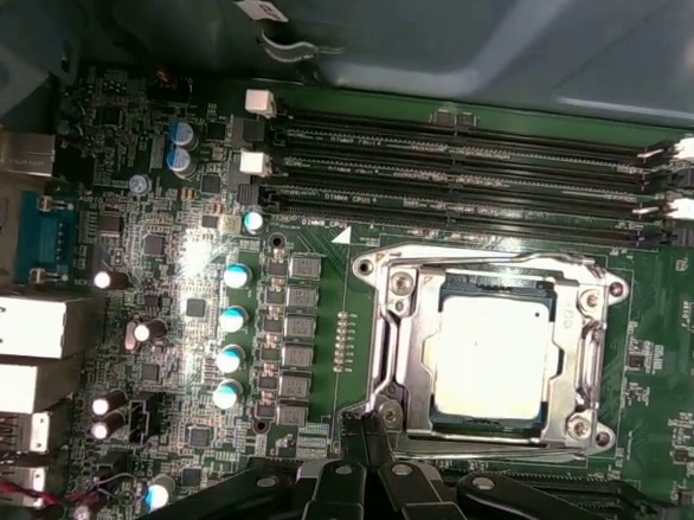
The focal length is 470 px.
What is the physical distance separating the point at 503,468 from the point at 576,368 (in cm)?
4.6

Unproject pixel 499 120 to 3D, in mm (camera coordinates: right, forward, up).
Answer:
(56, 177, 52)

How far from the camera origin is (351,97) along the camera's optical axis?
0.174 meters

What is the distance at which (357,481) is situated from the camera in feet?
0.336

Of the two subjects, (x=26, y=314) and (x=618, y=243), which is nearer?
(x=26, y=314)

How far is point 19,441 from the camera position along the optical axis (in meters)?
0.148

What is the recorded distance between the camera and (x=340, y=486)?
0.100 meters

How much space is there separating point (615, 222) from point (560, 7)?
9.1cm

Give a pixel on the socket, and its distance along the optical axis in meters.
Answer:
(488, 345), 0.167 meters

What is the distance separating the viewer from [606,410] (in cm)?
17.8

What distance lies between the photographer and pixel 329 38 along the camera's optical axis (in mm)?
149

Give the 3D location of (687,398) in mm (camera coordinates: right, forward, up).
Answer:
(132, 180, -54)

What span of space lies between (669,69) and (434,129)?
0.238 ft

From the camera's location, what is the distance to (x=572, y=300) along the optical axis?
0.171m

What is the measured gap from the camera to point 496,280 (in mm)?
173

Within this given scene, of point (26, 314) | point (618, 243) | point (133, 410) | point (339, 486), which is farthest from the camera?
point (618, 243)

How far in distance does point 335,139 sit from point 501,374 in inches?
4.09
